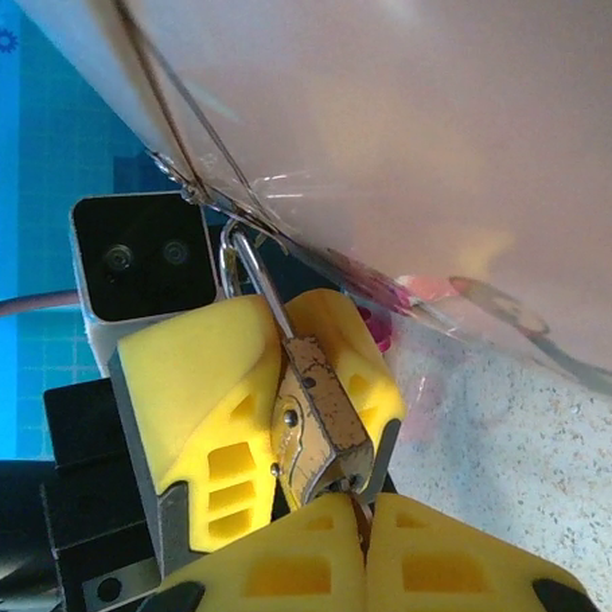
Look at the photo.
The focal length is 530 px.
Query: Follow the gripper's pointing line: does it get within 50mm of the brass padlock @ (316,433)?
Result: Yes.
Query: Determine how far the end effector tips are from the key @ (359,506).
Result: Distance is 0.011m.
